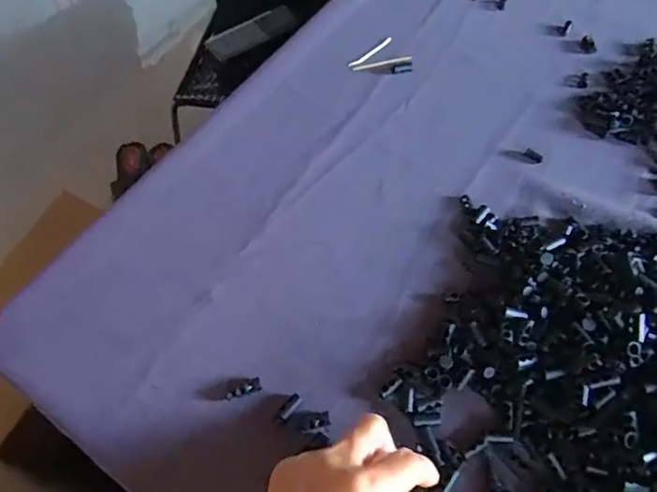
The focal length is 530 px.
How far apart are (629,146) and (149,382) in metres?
0.431

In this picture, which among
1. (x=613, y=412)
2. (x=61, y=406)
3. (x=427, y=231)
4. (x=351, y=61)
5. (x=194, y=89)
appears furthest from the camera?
(x=194, y=89)

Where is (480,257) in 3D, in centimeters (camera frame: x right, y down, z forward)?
(11.3, 0.9, 39.9)

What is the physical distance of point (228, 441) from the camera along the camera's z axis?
346 millimetres

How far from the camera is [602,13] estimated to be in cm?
54.1

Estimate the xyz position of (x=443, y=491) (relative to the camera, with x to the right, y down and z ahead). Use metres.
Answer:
(0.069, 0.148, 0.321)

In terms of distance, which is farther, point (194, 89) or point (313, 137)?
point (194, 89)

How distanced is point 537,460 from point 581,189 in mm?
225

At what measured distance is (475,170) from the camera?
45.1 centimetres

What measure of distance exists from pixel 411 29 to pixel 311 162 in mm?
199

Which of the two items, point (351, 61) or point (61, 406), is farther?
point (351, 61)

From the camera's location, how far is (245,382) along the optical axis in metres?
0.361

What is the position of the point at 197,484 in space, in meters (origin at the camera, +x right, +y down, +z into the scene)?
(-0.082, 0.150, 0.335)

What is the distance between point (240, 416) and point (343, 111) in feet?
0.931

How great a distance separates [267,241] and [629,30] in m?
0.414

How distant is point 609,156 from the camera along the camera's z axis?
45.5 cm

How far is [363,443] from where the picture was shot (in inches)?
11.69

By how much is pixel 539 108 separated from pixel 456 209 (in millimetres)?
144

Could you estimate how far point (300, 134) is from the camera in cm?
47.5

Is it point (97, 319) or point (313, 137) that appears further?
point (313, 137)

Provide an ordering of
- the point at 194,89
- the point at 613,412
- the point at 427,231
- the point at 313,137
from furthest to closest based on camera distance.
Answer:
1. the point at 194,89
2. the point at 313,137
3. the point at 427,231
4. the point at 613,412

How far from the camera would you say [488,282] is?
0.386m

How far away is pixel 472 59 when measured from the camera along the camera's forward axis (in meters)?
0.523
